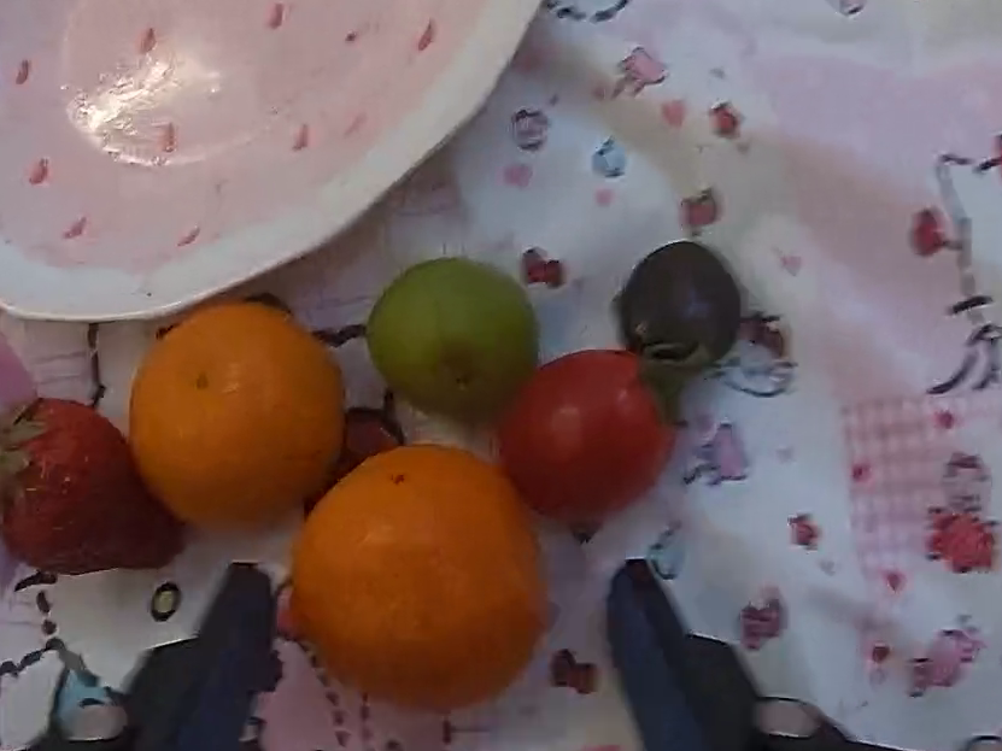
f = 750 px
In this shot, the vertical image direction of the orange near x=412, y=575 with respect to the strawberry plate near x=218, y=19 is down.
Moving the tomato near x=587, y=439 over to the orange near x=412, y=575 requires a horizontal shift in the frame to the left.
Distance to the camera of the orange near x=412, y=575, compared with the strawberry plate near x=218, y=19: closer.
To be in the horizontal centre of the wrist-camera image, the strawberry plate near x=218, y=19 would need to be nudged to the right.
Relative to the tomato near x=587, y=439, the strawberry plate near x=218, y=19 in camera depth is farther.
In the image, the green fruit near x=453, y=335 is, relative to the strawberry plate near x=218, y=19, on the right.
The vertical direction in the picture that takes the orange near x=412, y=575 to the tomato near x=587, y=439 is up.
For the green fruit near x=453, y=335 versus the strawberry plate near x=218, y=19 in the camera frame, the vertical direction is down.
